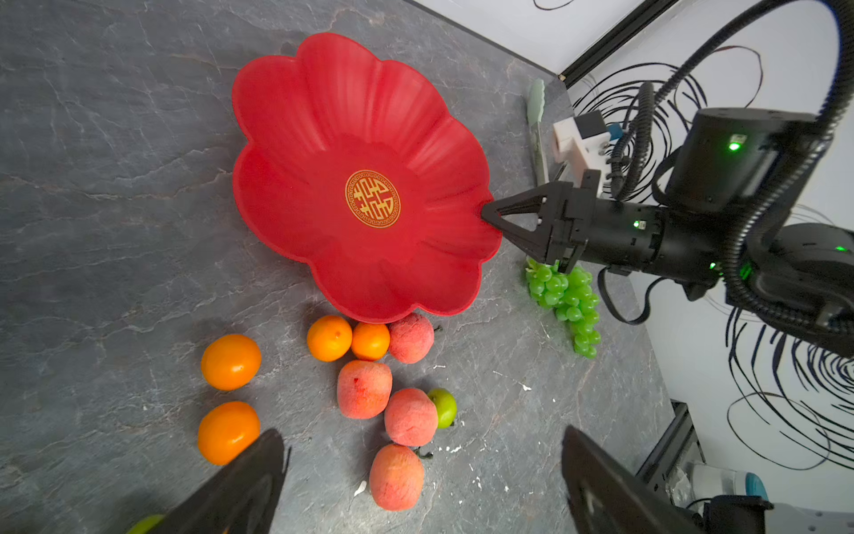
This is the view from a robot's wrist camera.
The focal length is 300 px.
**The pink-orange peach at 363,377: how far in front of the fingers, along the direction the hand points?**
10.0 cm or so.

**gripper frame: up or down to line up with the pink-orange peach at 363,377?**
For pointing at the pink-orange peach at 363,377, the required vertical shift in the gripper's own frame is down.

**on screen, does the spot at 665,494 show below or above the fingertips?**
In the frame, the spot at 665,494 is below the fingertips.

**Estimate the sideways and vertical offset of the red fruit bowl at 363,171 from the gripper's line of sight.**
About 6.1 cm to the left and 3.5 cm up.

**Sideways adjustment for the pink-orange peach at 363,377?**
Should be 4.4 cm to the left.

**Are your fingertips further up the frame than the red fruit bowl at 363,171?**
No.

